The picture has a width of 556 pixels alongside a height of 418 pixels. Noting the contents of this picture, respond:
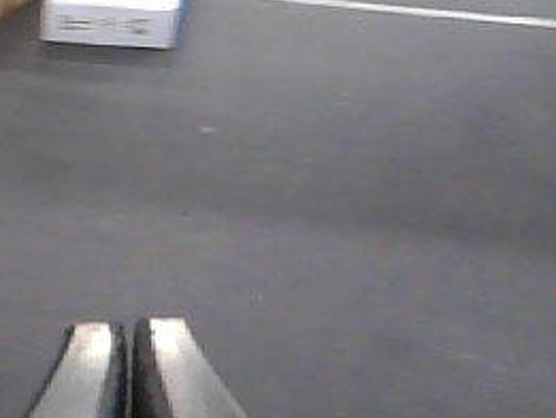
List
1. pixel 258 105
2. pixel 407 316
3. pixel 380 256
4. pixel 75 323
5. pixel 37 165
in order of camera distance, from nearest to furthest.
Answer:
pixel 75 323 < pixel 407 316 < pixel 380 256 < pixel 37 165 < pixel 258 105

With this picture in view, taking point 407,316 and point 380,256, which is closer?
point 407,316

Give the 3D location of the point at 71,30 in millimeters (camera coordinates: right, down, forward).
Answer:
(-221, -192, 1109)

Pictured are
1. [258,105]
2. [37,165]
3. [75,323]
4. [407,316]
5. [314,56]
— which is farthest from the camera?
[314,56]

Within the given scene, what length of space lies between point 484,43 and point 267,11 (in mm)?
255

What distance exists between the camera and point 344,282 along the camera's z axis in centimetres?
71.3

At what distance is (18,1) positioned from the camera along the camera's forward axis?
1.205 meters

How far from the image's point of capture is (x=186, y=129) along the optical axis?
0.923m

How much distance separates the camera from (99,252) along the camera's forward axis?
2.328 feet

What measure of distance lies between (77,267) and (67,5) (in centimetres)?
49.3

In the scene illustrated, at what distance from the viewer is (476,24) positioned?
1307 mm

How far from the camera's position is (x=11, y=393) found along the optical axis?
1.843 feet

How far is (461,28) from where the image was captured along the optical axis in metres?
1.284

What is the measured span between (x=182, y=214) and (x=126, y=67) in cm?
33.2

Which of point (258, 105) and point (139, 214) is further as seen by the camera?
point (258, 105)

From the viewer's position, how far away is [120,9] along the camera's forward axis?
1.103m

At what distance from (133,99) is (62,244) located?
0.298 metres

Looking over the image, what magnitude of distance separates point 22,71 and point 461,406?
1.952 feet

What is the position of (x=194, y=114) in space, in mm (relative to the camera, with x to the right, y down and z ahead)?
(-76, -87, 962)

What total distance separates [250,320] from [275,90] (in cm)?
42.2

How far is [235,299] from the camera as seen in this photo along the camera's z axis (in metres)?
0.674

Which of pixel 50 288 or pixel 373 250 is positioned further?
pixel 373 250

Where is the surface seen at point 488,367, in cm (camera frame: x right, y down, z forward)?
(11.9, 9.1, 64.2)
